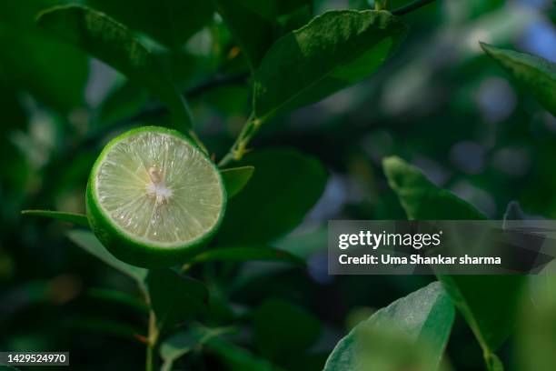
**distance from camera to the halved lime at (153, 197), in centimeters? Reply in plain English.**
The camera is separated from the halved lime at (153, 197) by 36.5 centimeters.

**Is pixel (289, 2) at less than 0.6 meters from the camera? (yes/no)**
Yes

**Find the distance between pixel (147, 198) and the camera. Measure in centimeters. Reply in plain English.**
Pixel (147, 198) sits 36.6 centimeters from the camera.

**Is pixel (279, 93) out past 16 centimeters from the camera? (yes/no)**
Yes

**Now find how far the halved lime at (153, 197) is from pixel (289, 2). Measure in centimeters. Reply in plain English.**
The distance separating pixel (289, 2) and the halved lime at (153, 197) is roughly 9.0 centimeters.

